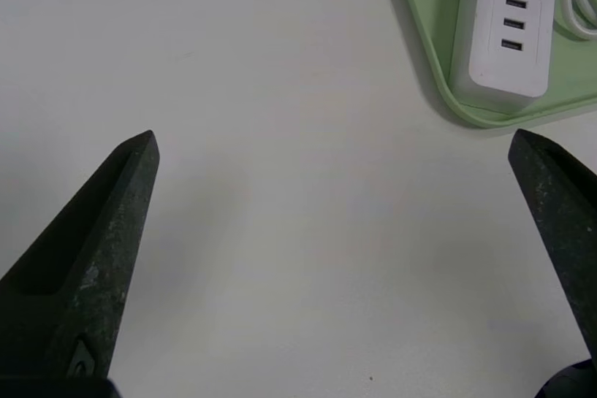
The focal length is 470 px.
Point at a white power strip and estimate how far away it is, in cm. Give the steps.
Location: (499, 76)
Edge pixels: (460, 0), (553, 11)
Apparent size = √((553 - 460)² + (11 - 0)²) = 94 px
True size ≈ 5.5 cm
Distance from the camera = focal length · true size / apparent size = 470 · 5.5 / 94 = 27.5 cm
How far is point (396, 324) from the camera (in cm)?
27.0
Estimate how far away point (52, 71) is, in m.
0.289
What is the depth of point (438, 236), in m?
0.282
